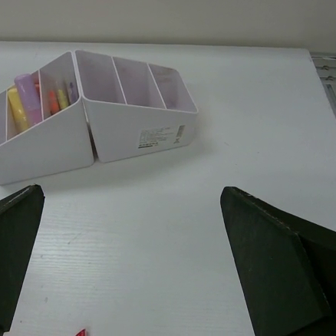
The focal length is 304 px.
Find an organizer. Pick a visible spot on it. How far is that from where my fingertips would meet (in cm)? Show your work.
Where the fingertips would meet: at (130, 193), depth: about 14.9 cm
Organizer: at (118, 117), depth: about 36.6 cm
Ahead = object depth - fingertip depth = 36.6 - 14.9 = 21.7 cm
Right of the fingertips: about -1.4 cm
Down from the fingertips: about -6.1 cm
Straight-line distance = sqrt(ahead^2 + right^2 + down^2) = sqrt(21.7^2 + (-1.4)^2 + (-6.1)^2) = 22.6 cm
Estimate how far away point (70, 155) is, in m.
0.405
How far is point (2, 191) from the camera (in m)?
0.421
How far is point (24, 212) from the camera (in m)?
0.129
